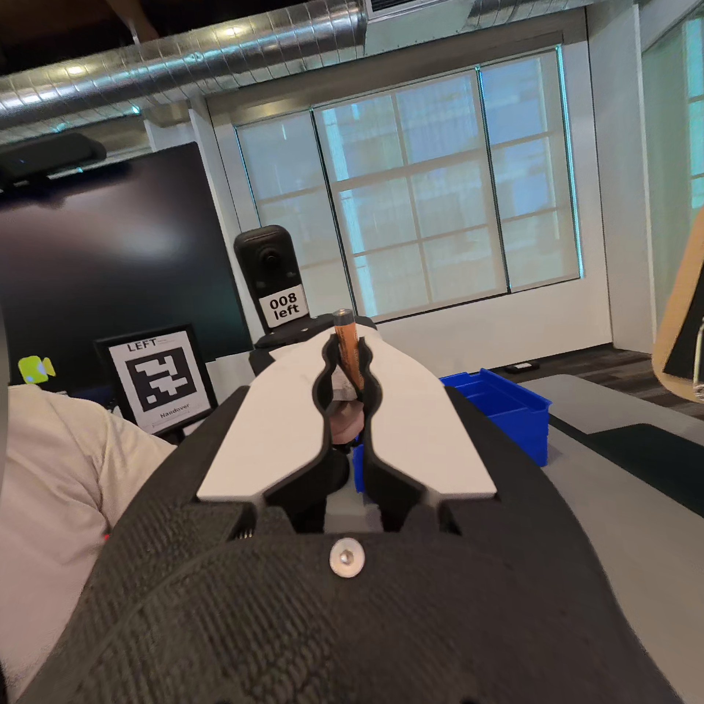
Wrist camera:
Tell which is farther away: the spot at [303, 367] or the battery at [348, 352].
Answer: battery at [348, 352]
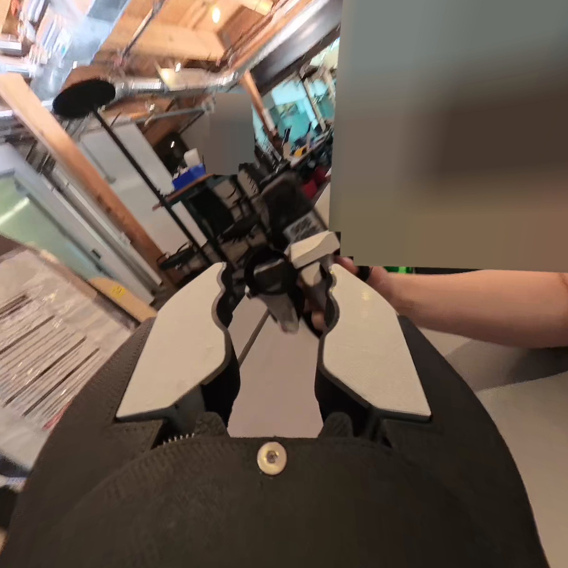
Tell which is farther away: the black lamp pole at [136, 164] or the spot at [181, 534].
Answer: black lamp pole at [136, 164]
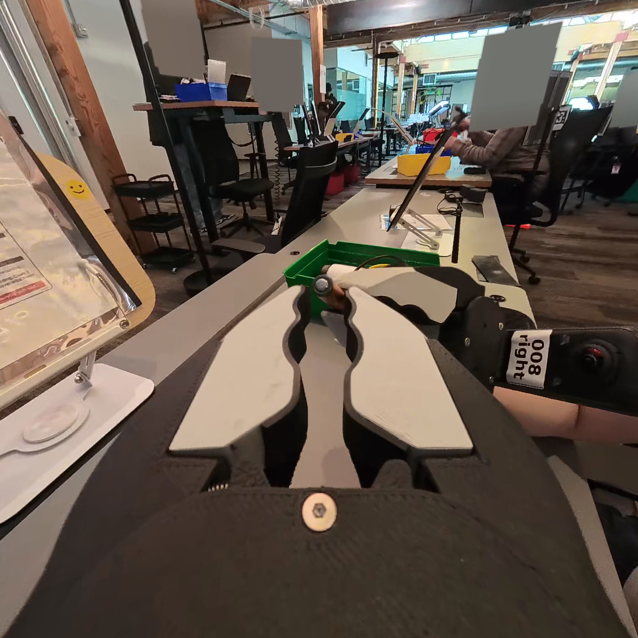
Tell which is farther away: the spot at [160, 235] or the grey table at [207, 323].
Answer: spot at [160, 235]
